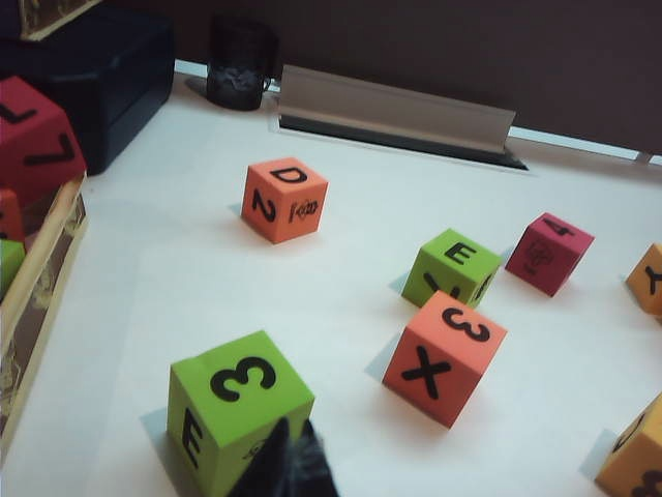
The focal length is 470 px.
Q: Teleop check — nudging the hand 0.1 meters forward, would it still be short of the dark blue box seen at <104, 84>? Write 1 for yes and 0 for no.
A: 1
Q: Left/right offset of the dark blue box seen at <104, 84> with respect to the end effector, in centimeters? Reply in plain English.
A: The lateral shift required before the jaws line up with the dark blue box seen at <104, 84> is 18.8 centimeters left.
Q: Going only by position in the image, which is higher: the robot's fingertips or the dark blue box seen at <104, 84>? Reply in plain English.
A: The dark blue box seen at <104, 84> is higher in the image.
